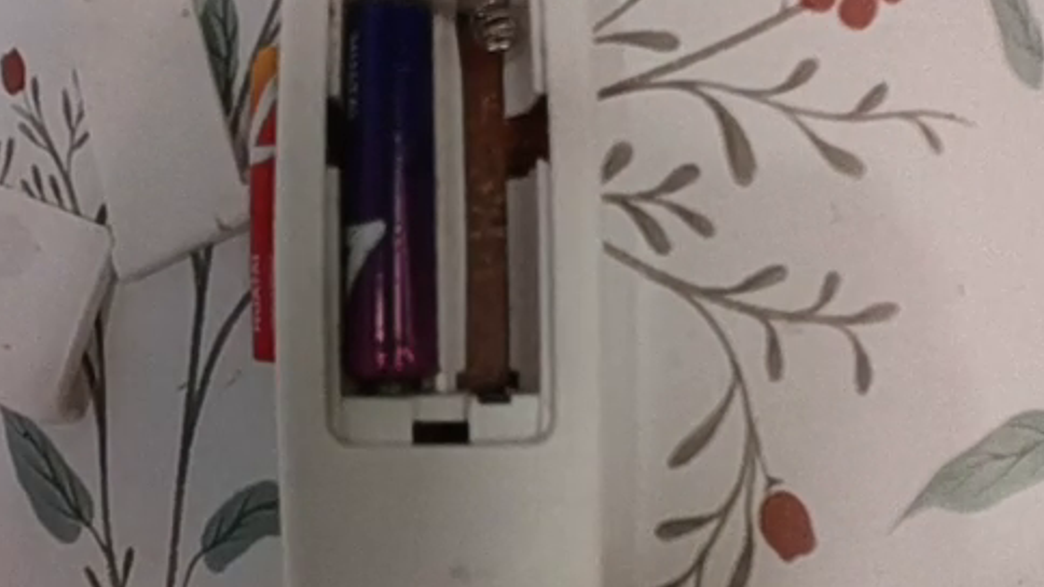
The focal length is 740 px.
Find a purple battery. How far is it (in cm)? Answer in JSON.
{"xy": [389, 33], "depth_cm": 7.7}
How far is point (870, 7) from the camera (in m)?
0.086
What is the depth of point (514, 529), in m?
0.075
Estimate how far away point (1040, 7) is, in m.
0.079
